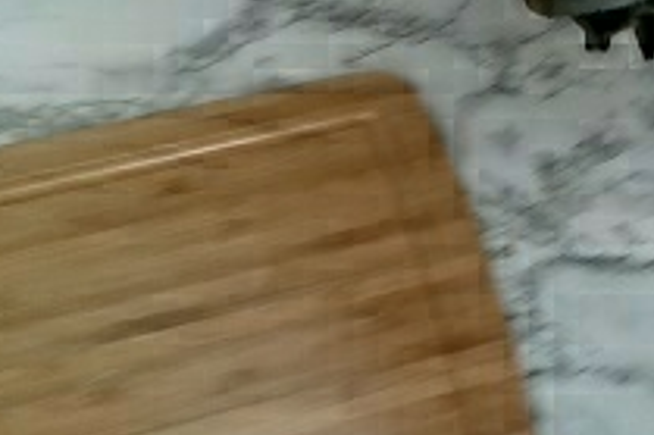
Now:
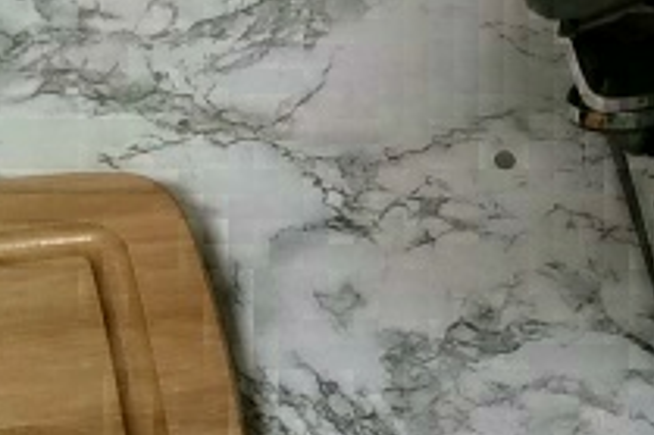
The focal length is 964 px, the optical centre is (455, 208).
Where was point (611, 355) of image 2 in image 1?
out of view
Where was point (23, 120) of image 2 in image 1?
[290, 39]
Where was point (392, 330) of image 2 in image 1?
[540, 152]
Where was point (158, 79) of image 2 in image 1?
[367, 2]
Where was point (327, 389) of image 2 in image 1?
[506, 192]
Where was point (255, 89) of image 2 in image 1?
[430, 2]
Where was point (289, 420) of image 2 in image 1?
[487, 213]
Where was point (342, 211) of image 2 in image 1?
[497, 80]
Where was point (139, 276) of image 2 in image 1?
[397, 136]
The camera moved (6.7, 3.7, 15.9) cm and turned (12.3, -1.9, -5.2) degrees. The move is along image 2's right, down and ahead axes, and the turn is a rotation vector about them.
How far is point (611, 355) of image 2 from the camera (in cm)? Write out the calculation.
Match in image 1: out of view, so can't triangulate
Depth by eye ≈ 26.4 cm
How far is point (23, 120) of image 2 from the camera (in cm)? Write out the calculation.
Match in image 1: (290, 39)
Lens distortion: small
With the camera's turn undone = (290, 39) rotated by (-12.3, 1.9, 5.2) degrees = (331, 235)
Disparity in x = 331 − 23 = 308 px
Pixels from centre = 331 − 455 = -124 px
Depth = (focal length × move right − pixels from centre × move ahead) / disparity = (964 × 6.7 − (-124) × 15.9) / 308 = (6458.8 − (-1971.6)) / 308 = 8430.4 / 308 = 27.4 cm
